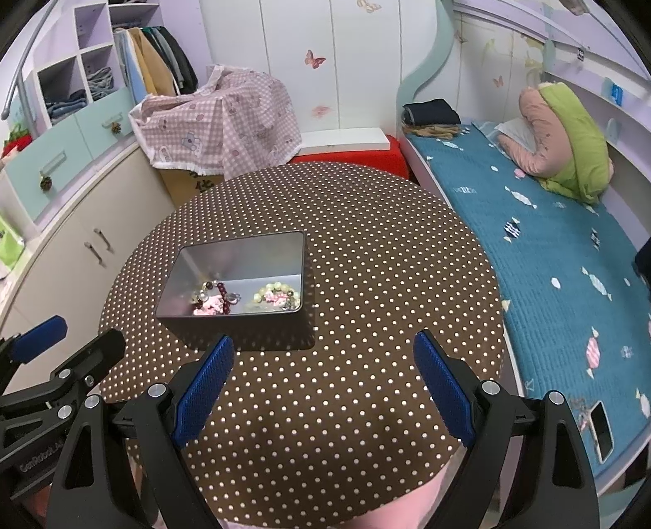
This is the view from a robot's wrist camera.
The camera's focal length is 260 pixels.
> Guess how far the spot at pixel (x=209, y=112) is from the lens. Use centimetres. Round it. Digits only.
76
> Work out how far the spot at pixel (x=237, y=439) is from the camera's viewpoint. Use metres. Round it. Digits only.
0.18
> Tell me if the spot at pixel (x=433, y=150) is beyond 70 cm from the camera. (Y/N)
Y.
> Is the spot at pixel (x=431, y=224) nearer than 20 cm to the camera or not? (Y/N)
N.
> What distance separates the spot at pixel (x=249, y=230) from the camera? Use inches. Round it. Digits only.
15
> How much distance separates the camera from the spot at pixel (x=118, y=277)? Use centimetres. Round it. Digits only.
34
